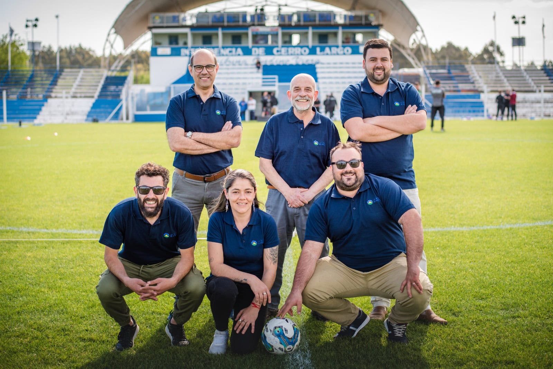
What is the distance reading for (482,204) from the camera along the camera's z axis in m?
7.73

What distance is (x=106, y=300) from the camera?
351 cm

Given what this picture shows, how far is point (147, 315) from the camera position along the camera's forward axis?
4059 mm

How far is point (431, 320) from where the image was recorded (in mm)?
3822

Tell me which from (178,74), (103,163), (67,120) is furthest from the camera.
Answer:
(178,74)

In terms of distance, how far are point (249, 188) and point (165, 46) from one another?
47.7m

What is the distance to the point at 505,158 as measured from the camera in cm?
1259

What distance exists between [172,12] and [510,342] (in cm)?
5822

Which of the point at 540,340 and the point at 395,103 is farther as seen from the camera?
the point at 395,103

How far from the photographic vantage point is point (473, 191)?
28.6ft

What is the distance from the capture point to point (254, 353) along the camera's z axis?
11.2 feet

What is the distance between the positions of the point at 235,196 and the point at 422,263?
68.9 inches

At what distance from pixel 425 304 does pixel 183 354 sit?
1817mm

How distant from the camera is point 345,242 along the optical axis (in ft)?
12.3

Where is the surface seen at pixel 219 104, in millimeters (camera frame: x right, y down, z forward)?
(-549, -768, 4547)

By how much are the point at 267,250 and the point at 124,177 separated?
7.71 meters

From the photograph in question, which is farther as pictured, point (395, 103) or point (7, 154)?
point (7, 154)

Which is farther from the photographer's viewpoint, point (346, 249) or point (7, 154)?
point (7, 154)

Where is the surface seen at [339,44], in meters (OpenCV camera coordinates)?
(6.48, -14.31, 48.38)

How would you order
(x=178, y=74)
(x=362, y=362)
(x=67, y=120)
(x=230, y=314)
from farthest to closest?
(x=178, y=74), (x=67, y=120), (x=230, y=314), (x=362, y=362)

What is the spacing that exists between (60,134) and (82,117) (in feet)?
51.5

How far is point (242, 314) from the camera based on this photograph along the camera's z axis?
3578 mm

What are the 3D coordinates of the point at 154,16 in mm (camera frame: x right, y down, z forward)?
(-12955, -17829, 50219)
